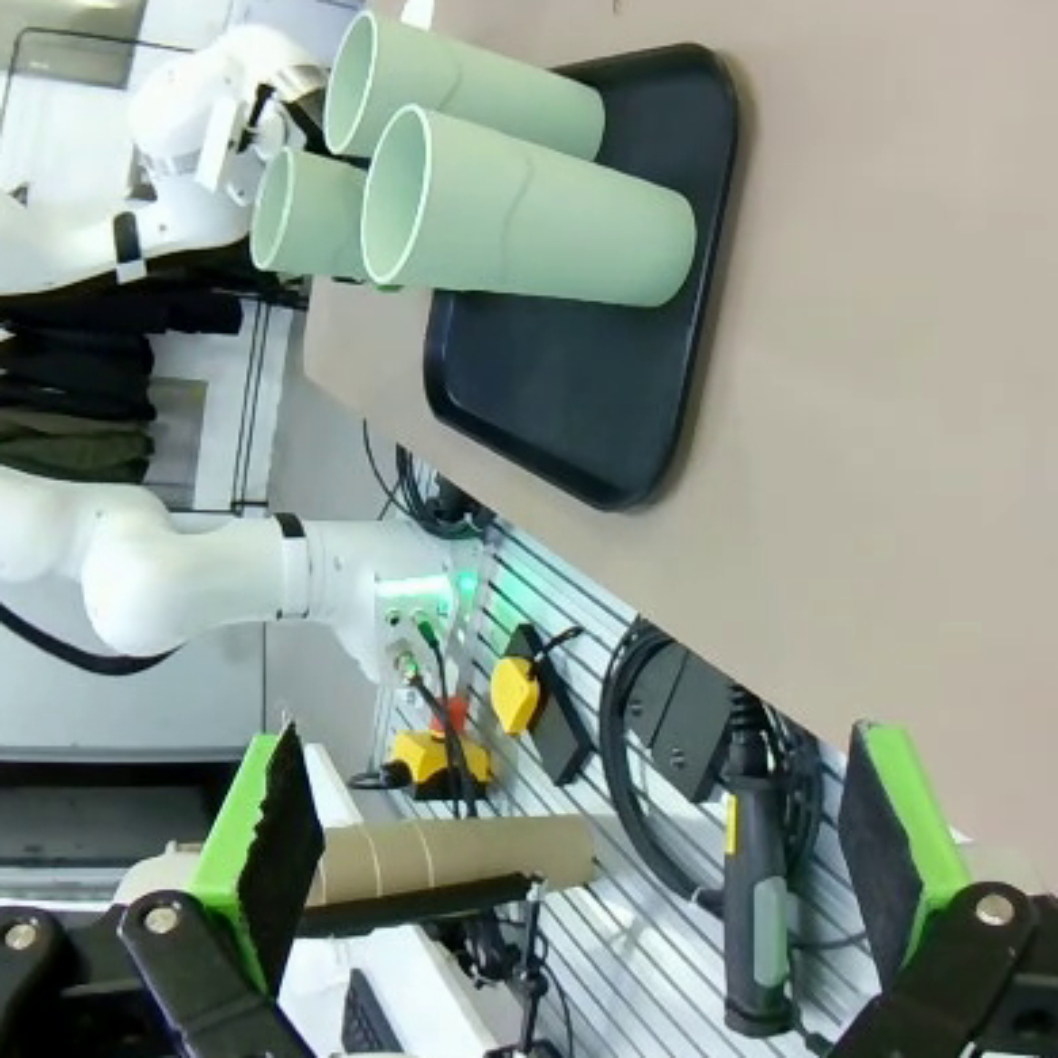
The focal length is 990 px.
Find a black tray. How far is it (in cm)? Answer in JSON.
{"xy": [576, 392], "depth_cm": 60.5}
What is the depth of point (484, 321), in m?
0.726
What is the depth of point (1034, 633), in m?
0.325
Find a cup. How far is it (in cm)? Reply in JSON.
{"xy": [473, 204], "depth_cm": 43.2}
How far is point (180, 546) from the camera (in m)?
0.919
